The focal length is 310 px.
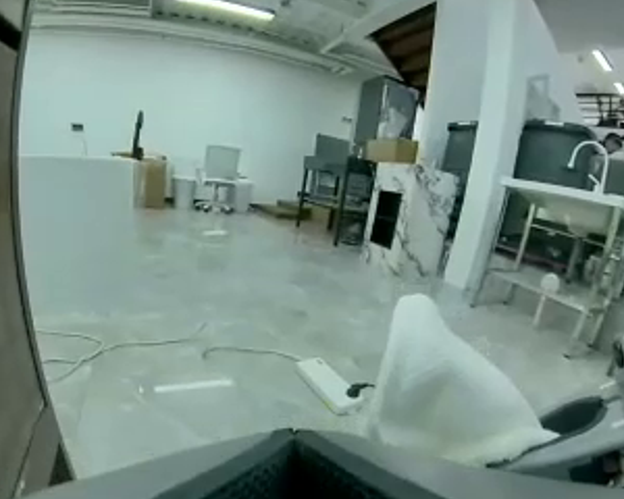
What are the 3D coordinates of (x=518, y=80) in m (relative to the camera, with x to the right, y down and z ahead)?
(1.521, -1.263, 1.990)

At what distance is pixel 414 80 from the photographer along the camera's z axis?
4.52 m

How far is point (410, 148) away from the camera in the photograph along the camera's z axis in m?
3.06

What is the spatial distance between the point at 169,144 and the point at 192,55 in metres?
1.37

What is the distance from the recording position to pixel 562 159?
6.263ft

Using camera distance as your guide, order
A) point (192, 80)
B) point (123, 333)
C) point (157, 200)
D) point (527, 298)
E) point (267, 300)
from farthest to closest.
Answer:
point (192, 80)
point (157, 200)
point (527, 298)
point (267, 300)
point (123, 333)

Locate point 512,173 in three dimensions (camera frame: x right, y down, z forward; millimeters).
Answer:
(1485, -581, 2138)

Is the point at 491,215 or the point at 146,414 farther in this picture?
the point at 491,215

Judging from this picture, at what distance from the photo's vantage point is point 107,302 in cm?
103.4

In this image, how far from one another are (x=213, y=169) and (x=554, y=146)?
396.0cm

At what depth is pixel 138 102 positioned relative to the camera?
4.00 m

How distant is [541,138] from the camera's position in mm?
2035

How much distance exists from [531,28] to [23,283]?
306.6 cm

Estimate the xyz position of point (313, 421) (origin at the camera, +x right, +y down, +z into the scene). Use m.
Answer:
(0.007, 0.427, 0.716)

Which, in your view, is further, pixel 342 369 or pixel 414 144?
pixel 414 144

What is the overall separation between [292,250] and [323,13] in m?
3.32

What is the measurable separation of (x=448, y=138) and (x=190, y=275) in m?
2.70

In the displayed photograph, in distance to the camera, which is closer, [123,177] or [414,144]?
[123,177]

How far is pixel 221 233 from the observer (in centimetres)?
262.6

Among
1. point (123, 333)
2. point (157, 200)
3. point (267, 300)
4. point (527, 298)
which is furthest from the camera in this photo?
point (157, 200)

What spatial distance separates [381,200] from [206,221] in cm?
170.8

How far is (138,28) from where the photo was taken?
3.64 m

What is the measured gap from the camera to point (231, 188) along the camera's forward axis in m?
4.27
